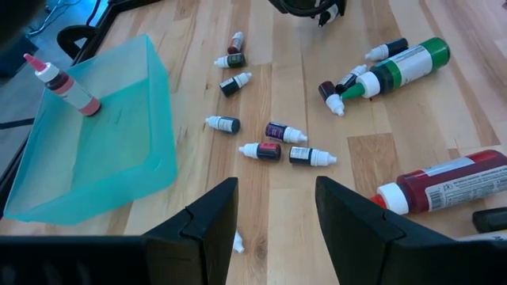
Suppose you drive the end effector forward by 10cm. Would you still come up short of the red bottle @ (462,180)? Return a boolean.
Answer: false
Suppose you drive the end effector forward by 10cm. Would you still come up short of the pink bottle @ (60,83)? Return a boolean.
Answer: true
How much lateral travel brings the tool tip in line with the pink bottle @ (60,83), in centimetres?
Answer: left 30.4cm
Does reaching the red bottle @ (462,180) mean moving the hand left or right?
Answer: right
